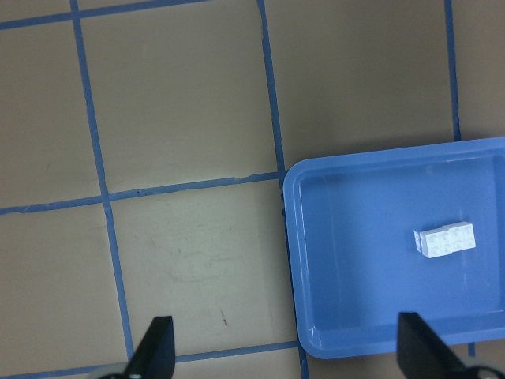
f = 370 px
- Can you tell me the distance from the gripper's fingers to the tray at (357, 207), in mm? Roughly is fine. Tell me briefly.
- roughly 364 mm
